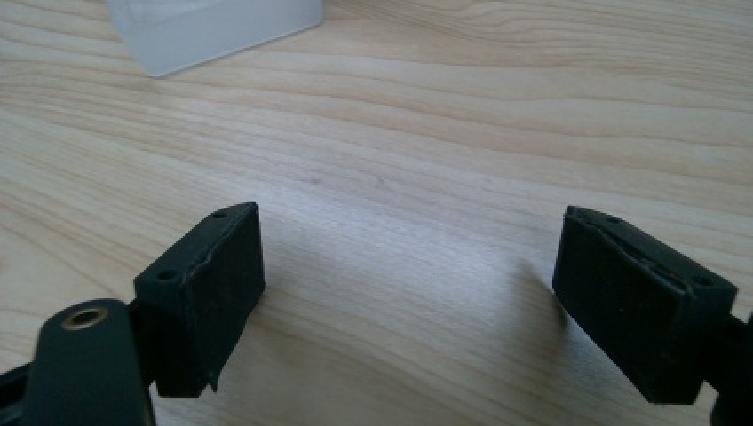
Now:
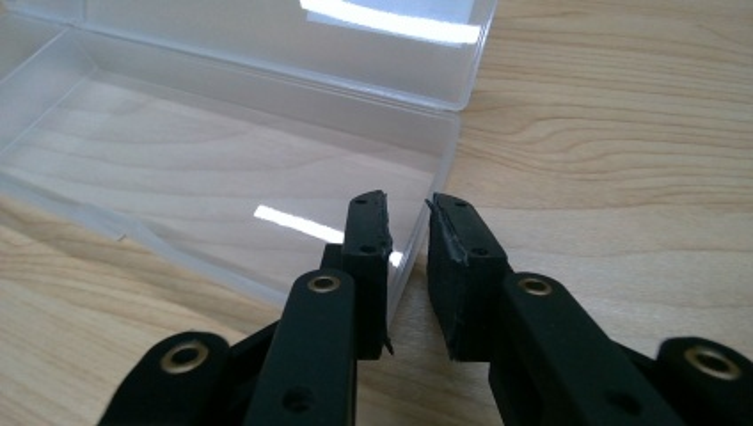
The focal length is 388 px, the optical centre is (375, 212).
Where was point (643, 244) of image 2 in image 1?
[551, 92]
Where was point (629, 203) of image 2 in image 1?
[544, 64]
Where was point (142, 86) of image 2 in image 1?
out of view
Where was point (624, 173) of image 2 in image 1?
[544, 43]
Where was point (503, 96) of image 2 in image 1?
out of view
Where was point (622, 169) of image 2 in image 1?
[543, 40]
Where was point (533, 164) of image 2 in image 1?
[469, 33]
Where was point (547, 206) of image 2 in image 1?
[476, 64]
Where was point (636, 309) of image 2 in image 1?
[538, 136]
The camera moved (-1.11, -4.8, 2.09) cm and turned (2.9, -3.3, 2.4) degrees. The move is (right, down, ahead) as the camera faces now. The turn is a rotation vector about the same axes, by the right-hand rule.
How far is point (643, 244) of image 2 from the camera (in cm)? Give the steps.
Match in image 1: (551, 92)
Lens distortion: small
With the camera's turn undone = (551, 92) rotated by (-2.9, 3.3, -2.4) degrees = (571, 102)
Parallax in y = 102 − 244 = -142 px
Pixels from centre = 102 − 212 = -110 px
Depth = (focal length × move down − pixels from centre × move ahead) / parallax = (388 × (-4.8) − (-110) × 2.09) / (-142) = (-1862.4 − (-229.9)) / (-142) = -1632.5 / (-142) = 11.5 cm
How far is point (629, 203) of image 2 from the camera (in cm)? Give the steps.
Match in image 1: (544, 64)
Lens distortion: small
With the camera's turn undone = (544, 64) rotated by (-2.9, 3.3, -2.4) degrees = (562, 75)
Parallax in y = 75 − 203 = -128 px
Pixels from centre = 75 − 212 = -137 px
Depth = (focal length × move down − pixels from centre × move ahead) / parallax = (388 × (-4.8) − (-137) × 2.09) / (-128) = (-1862.4 − (-286.33)) / (-128) = -1576.07 / (-128) = 12.3 cm
